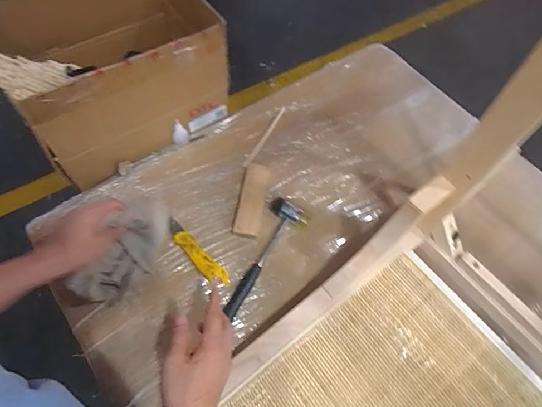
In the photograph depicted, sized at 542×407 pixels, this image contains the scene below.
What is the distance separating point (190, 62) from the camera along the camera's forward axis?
671mm

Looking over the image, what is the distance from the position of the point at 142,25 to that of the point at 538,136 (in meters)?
2.134

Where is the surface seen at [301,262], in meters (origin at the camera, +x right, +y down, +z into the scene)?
(0.058, 0.116, 0.712)

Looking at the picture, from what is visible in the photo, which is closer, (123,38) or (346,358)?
(346,358)

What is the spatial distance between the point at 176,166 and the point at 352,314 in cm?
47.3

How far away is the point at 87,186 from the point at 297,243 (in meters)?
0.467

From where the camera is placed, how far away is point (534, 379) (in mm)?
568

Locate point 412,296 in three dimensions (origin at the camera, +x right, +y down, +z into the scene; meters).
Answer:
(0.234, 0.154, 0.613)

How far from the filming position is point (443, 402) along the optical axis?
21.92 inches

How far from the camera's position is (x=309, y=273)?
0.705 m

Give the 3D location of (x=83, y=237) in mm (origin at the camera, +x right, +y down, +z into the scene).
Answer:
(-268, 49, 500)

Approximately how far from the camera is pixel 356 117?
898 millimetres

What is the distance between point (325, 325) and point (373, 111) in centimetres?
55.4

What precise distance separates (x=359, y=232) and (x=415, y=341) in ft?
0.780

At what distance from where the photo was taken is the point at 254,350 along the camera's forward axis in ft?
1.941

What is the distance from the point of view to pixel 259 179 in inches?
30.75

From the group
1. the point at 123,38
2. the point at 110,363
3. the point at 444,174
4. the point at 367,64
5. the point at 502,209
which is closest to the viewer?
the point at 444,174

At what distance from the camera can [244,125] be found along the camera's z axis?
86.1 centimetres

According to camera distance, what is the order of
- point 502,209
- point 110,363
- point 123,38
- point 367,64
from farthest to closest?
point 367,64 → point 123,38 → point 502,209 → point 110,363

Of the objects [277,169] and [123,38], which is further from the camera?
[123,38]

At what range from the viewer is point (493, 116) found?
44.7 cm

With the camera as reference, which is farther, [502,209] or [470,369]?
[502,209]

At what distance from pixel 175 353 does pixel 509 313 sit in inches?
20.85
